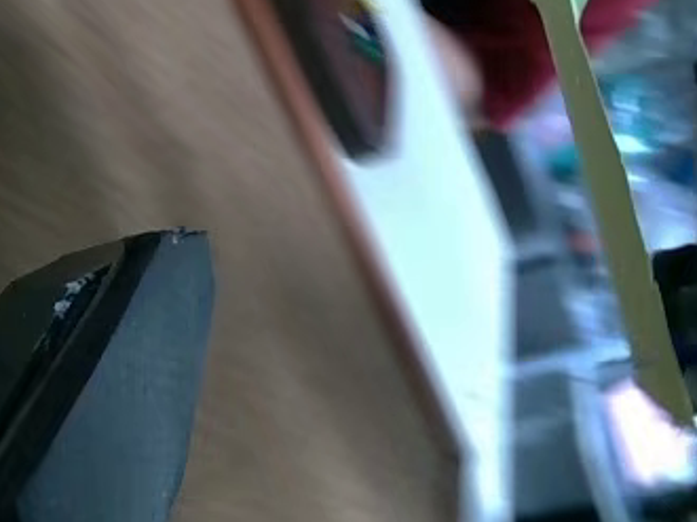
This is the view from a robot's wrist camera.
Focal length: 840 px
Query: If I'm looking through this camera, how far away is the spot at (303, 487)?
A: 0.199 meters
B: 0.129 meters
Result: A
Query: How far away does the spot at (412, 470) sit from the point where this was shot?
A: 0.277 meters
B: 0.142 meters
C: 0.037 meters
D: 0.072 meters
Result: A
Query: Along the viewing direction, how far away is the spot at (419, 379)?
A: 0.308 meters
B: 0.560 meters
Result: A
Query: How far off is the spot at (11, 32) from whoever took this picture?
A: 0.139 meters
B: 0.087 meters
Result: A
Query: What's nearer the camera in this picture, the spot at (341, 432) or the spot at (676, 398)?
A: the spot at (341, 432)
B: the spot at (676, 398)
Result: B
